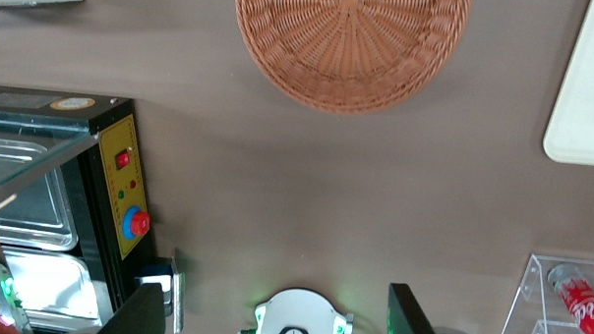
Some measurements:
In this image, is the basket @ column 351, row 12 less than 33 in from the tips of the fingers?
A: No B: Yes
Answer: B
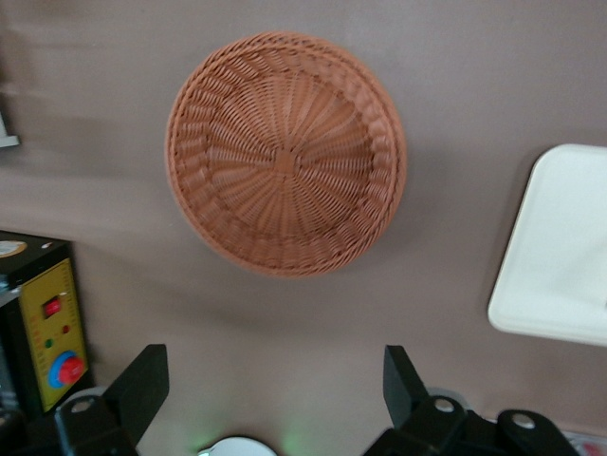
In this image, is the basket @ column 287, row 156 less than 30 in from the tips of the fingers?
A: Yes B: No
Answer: A
